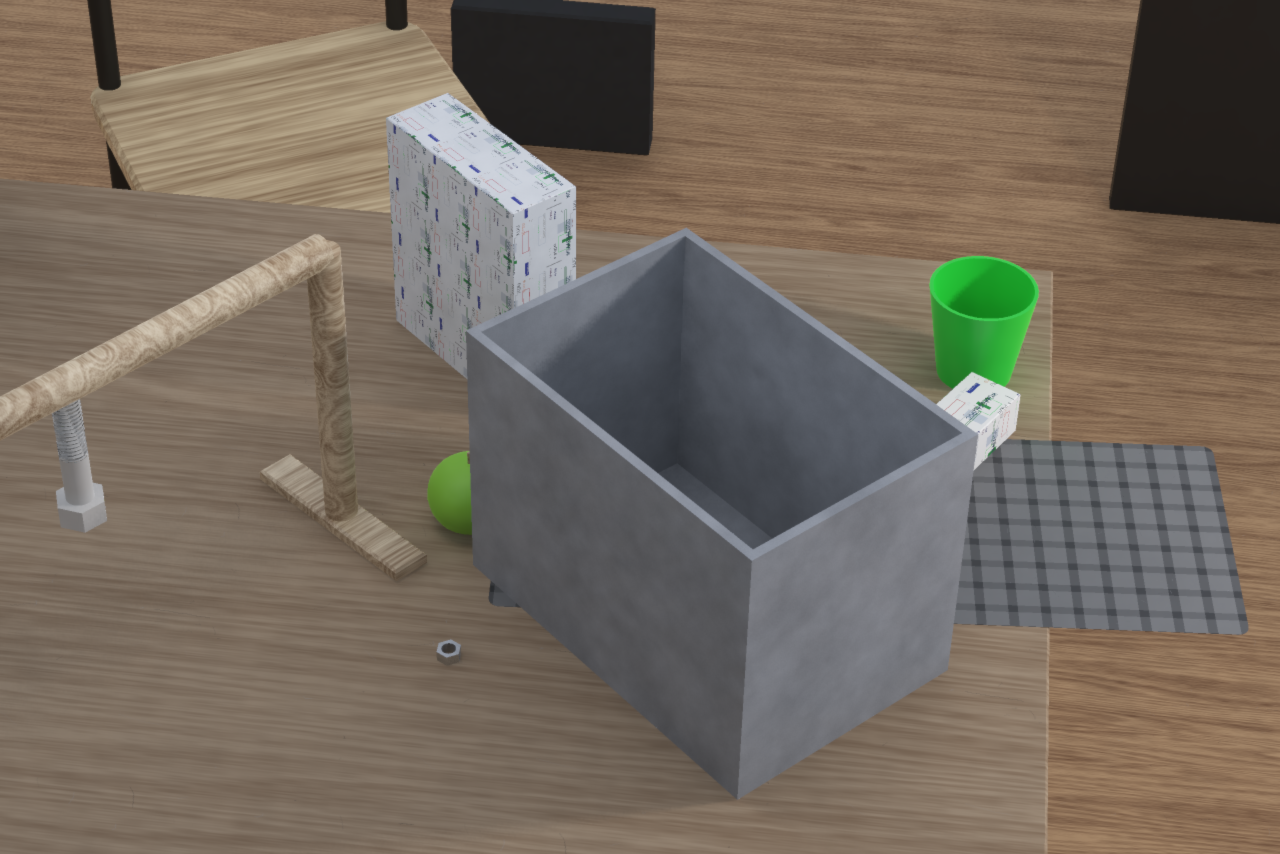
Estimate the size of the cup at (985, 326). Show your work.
Actual size ≈ 10.2 cm
Edges: (983, 256), (987, 378)
Size in pixels = √((987 - 983)² + (378 - 256)²) = 122 px
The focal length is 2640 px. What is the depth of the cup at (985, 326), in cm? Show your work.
Distance = focal length × actual size / size in pixels = 2640 × 10.2 / 122 = 220.7 cm
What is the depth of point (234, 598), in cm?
193.4
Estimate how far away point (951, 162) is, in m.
4.016
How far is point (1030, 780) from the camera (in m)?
1.808
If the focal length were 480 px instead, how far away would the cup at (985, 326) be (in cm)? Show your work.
Distance = focal length × actual size / size in pixels = 480 × 10.2 / 122 = 40.1 cm
